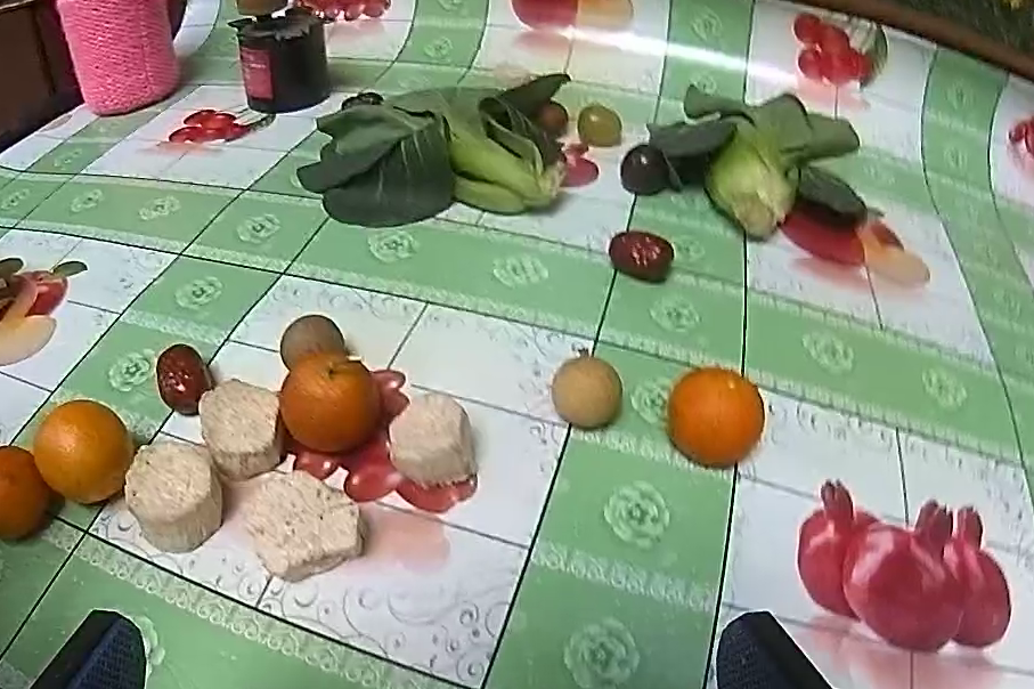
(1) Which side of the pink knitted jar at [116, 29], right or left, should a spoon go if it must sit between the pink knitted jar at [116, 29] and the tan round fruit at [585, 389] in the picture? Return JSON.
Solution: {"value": "right"}
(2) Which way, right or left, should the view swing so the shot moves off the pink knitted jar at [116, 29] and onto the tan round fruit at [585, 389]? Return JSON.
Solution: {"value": "right"}
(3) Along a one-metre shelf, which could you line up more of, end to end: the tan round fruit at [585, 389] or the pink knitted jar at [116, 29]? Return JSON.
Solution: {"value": "the tan round fruit"}
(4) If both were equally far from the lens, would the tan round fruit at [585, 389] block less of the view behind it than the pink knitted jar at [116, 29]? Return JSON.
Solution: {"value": "yes"}
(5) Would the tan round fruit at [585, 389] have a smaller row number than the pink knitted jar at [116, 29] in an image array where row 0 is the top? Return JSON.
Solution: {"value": "no"}
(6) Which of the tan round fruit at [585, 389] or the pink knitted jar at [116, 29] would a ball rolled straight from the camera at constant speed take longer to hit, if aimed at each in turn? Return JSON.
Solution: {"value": "the pink knitted jar"}
